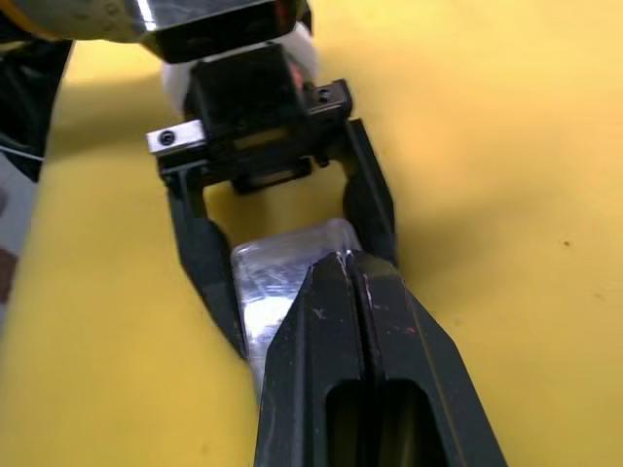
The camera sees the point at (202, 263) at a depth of 14 centimetres.
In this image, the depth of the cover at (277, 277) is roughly 11 centimetres.
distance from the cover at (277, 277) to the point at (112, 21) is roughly 17 centimetres
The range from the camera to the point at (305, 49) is 19 centimetres.
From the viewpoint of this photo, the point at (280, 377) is 6 centimetres away.
